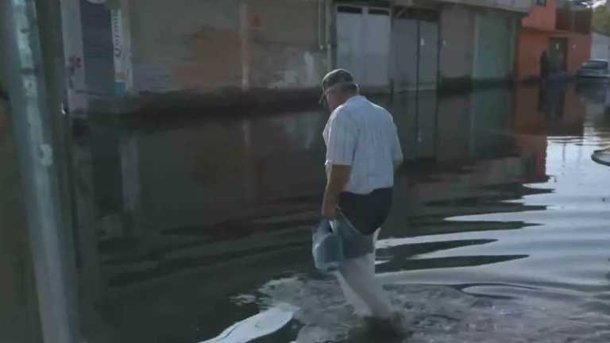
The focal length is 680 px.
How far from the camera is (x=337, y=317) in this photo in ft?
15.4

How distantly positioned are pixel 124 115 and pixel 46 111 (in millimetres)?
17024

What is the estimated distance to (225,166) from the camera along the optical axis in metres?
11.0

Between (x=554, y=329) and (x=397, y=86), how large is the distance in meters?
25.3

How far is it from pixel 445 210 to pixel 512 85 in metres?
34.3

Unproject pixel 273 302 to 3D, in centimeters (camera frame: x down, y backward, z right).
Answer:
(98, -510, -23)

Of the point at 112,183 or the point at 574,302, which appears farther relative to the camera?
the point at 112,183

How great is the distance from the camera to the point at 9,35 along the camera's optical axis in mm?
1394

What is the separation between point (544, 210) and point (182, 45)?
552 inches

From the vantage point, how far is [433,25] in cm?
3178

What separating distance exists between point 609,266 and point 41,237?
5623 millimetres

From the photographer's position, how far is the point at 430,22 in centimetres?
3170

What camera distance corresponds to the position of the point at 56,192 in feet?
4.94

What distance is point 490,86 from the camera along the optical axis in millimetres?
38062

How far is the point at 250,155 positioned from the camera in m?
12.2

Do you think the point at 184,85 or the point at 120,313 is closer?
the point at 120,313

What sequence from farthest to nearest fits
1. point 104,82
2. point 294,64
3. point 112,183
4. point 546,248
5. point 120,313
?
point 294,64 → point 104,82 → point 112,183 → point 546,248 → point 120,313

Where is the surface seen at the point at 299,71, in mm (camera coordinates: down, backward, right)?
(-3523, -24172, -182)

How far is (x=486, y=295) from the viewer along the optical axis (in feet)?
17.1

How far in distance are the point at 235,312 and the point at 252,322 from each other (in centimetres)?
25

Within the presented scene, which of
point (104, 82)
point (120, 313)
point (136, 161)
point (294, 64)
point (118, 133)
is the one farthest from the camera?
point (294, 64)

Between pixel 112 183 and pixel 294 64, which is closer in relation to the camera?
pixel 112 183

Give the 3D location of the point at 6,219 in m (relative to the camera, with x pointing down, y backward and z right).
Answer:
(0.11, -1.55, -0.67)
